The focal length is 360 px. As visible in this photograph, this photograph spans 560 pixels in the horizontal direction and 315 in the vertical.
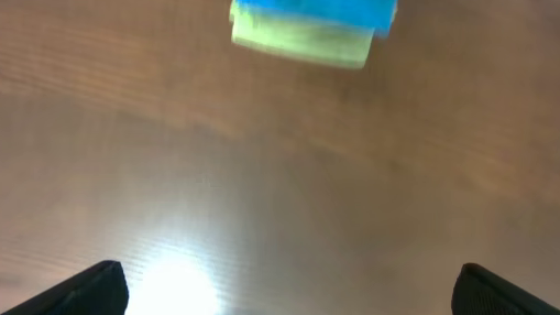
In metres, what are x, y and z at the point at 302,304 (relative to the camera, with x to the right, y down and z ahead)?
(0.024, 0.162, 0.395)

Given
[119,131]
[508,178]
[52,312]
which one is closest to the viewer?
[52,312]

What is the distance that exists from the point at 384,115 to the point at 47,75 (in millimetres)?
365

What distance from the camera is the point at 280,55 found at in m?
0.39

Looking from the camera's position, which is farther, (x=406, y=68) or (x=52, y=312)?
(x=406, y=68)

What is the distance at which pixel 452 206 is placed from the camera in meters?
0.41

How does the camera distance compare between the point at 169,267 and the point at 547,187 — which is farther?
the point at 547,187

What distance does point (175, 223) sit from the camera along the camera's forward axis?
385 mm

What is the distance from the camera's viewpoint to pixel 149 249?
0.38 metres

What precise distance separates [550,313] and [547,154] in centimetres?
44.1

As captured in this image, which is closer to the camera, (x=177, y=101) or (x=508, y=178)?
(x=177, y=101)

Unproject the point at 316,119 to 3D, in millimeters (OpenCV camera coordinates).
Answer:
(40, -42, 396)

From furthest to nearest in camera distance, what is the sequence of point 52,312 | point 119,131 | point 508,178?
point 508,178 → point 119,131 → point 52,312

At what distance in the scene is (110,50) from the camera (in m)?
0.38

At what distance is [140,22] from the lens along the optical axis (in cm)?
38.3

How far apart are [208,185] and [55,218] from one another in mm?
163

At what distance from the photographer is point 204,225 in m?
0.39

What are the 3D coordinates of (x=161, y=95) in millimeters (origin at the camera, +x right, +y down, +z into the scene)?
(-127, -67, 384)

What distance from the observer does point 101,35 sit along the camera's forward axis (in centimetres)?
38.0

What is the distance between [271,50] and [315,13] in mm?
76

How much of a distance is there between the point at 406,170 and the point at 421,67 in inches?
4.66

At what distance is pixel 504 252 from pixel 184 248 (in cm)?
36.6

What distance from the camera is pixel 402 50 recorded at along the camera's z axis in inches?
15.83
